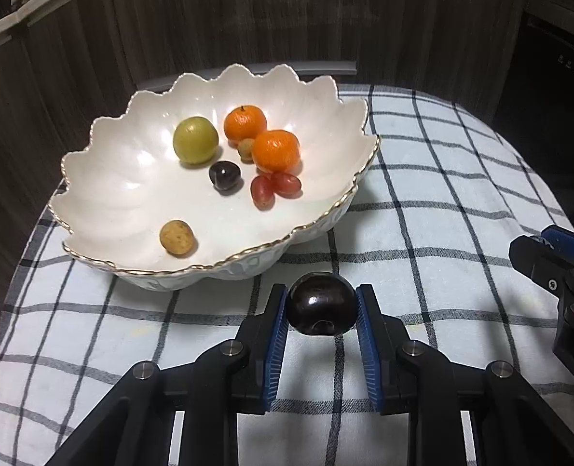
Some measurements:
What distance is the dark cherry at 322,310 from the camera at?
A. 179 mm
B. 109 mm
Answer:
B
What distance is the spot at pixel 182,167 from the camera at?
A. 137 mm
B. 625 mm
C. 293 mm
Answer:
C
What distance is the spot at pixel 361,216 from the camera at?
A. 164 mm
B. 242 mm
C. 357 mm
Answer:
B
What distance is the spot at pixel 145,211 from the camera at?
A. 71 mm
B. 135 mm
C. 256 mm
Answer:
C
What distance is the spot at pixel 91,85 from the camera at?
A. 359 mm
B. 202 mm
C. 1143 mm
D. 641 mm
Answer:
D
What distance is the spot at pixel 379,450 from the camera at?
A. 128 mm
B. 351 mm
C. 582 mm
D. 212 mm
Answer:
A
